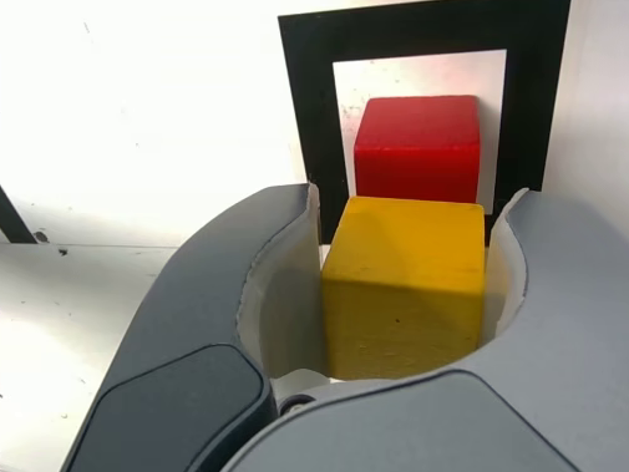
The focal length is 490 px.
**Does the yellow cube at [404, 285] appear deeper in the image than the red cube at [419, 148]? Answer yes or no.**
No

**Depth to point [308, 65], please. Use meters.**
That's 0.184 m.

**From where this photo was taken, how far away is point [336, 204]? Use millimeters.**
Somewhere near 222 mm.

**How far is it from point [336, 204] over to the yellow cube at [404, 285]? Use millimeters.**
Around 115 mm.

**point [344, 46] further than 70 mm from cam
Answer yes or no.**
Yes

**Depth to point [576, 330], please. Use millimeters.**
Looks like 67 mm.

